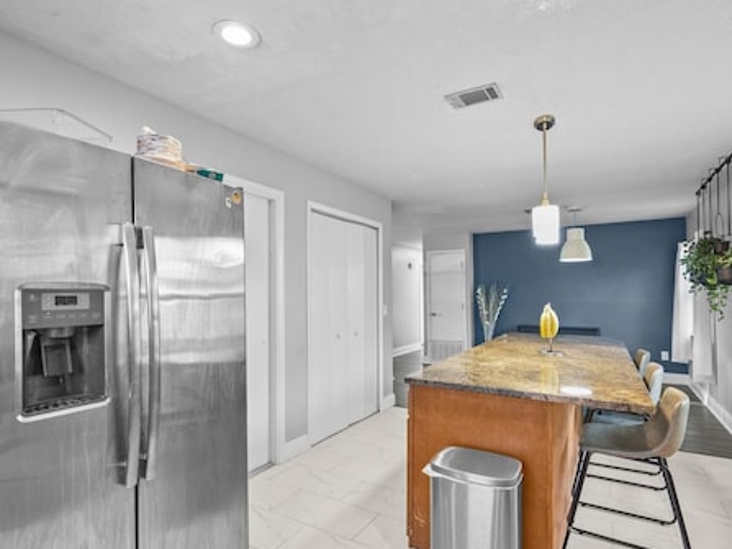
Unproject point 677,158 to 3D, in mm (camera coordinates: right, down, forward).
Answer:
(2641, -972, 3474)

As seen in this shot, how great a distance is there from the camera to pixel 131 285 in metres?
1.35

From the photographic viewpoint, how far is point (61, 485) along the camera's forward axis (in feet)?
3.90

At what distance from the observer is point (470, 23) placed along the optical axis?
1.78m

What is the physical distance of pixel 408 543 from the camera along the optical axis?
6.72 feet

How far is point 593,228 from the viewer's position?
21.8ft

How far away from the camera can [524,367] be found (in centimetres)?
214

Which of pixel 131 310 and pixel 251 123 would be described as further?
pixel 251 123

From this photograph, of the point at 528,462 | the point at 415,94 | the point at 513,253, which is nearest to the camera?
the point at 528,462

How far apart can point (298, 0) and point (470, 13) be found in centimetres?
68

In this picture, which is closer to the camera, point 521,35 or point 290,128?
point 521,35

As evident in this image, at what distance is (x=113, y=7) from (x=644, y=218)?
683 cm

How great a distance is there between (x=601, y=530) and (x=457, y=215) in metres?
4.51

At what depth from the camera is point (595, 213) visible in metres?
5.83

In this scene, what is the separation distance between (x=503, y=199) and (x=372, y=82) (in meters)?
3.22

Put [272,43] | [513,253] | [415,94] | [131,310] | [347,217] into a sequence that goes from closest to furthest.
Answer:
[131,310] → [272,43] → [415,94] → [347,217] → [513,253]

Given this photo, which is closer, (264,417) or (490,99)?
(490,99)

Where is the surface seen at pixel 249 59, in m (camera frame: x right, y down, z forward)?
(-0.55, -1.02, 2.07)

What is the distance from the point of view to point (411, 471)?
6.53ft

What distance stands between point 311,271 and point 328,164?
3.04ft

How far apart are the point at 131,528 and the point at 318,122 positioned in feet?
7.75

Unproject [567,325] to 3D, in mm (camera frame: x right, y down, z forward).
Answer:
(3340, 859, 6667)

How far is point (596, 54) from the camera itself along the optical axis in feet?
6.60
